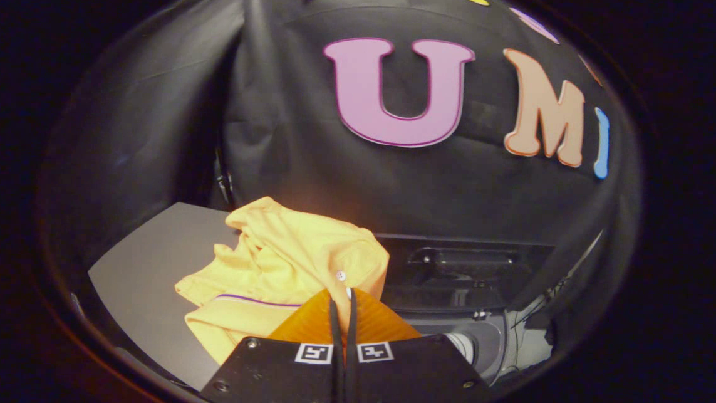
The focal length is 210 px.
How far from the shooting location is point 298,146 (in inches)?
18.83

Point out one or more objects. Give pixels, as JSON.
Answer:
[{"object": "washing machine", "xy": [473, 299]}, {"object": "grey table", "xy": [142, 273]}, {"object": "yellow shirt", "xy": [292, 258]}, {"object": "dark lid", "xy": [461, 262]}]

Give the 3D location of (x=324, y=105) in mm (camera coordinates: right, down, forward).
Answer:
(-73, -248, 411)

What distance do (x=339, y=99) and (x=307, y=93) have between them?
0.078 metres

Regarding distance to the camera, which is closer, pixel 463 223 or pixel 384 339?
pixel 384 339

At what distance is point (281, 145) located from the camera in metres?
0.484

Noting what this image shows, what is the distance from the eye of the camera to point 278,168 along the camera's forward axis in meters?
0.520

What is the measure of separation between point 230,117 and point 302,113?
22.7cm

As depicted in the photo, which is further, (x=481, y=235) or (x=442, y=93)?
(x=481, y=235)

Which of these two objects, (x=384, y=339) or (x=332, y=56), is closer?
(x=384, y=339)

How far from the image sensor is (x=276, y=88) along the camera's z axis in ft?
1.313

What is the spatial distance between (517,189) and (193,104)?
34.38 inches

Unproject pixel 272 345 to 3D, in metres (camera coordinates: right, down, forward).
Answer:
(-0.034, 0.067, 0.058)

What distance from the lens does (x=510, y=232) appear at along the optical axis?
0.476m

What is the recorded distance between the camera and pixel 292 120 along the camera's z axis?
17.46 inches

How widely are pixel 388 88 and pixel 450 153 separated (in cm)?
21.1

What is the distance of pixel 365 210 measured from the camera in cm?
53.8

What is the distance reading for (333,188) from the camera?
52.5cm
